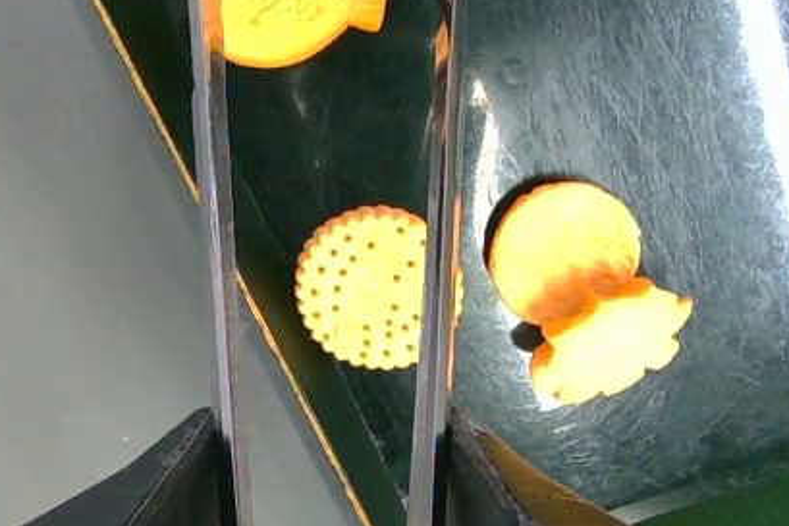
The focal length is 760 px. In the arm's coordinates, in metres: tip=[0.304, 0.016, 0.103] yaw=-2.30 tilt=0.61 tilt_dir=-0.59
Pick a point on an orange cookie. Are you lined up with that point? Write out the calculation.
Orange cookie: at (361, 263)
Spot straight below the gripper: (357, 330)
Gap right in the picture: about 0.001 m
Gap up in the picture: about 0.020 m
Picture right, in the arm's axes = (cos(yaw), sin(yaw)) = (cos(-2.30), sin(-2.30)) = (-0.666, -0.746)
Picture up, in the arm's axes = (-sin(yaw), cos(yaw)) = (0.746, -0.666)
Move = gap right * picture right + gap up * picture up = 0.001 * (-0.666, -0.746) + 0.020 * (0.746, -0.666) = (0.014, -0.014) m
New position = tip + move = (0.304, 0.016) + (0.014, -0.014) = (0.318, 0.002) m
Length of the move = sqrt(0.014^2 + (-0.014)^2) = 0.01980 m
Lined up (within 0.02 m)? 0.01980 < 0.02, so yes
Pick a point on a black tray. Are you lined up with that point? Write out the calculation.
Black tray: at (687, 35)
Spot straight below the gripper: (357, 330)
Gap right in the picture: about 0.086 m
Gap up in the picture: about 0.079 m
Picture right, in the arm's axes = (cos(yaw), sin(yaw)) = (cos(-2.30), sin(-2.30)) = (-0.666, -0.746)
Picture up, in the arm's axes = (-sin(yaw), cos(yaw)) = (0.746, -0.666)
Move = gap right * picture right + gap up * picture up = 0.086 * (-0.666, -0.746) + 0.079 * (0.746, -0.666) = (0.002, -0.117) m
New position = tip + move = (0.304, 0.016) + (0.002, -0.117) = (0.306, -0.101) m
Length of the move = sqrt(0.002^2 + (-0.117)^2) = 0.117 m
Lined up (within 0.02 m)? 0.117 >= 0.02, so no
